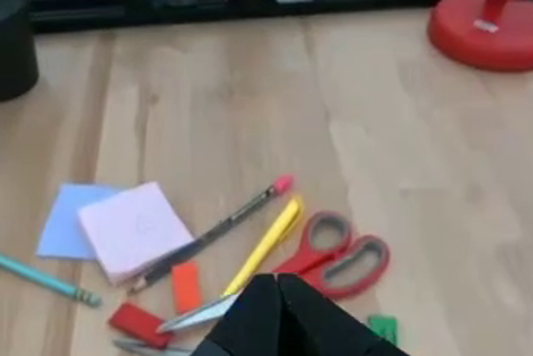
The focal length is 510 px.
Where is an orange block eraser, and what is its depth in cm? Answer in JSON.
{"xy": [184, 271], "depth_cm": 41.0}
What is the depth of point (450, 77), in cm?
56.4
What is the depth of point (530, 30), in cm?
57.1
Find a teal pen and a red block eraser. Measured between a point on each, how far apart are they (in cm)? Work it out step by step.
Teal pen: at (55, 284), depth ≈ 40.7 cm
Red block eraser: at (132, 320), depth ≈ 38.1 cm
Difference across the image ≈ 7.0 cm
Depth difference = 40.7 - 38.1 = 2.6 cm
Distance = sqrt(difference across the image^2 + depth difference^2) = sqrt(7.0^2 + 2.6^2) = 7.5 cm
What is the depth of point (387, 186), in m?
0.466
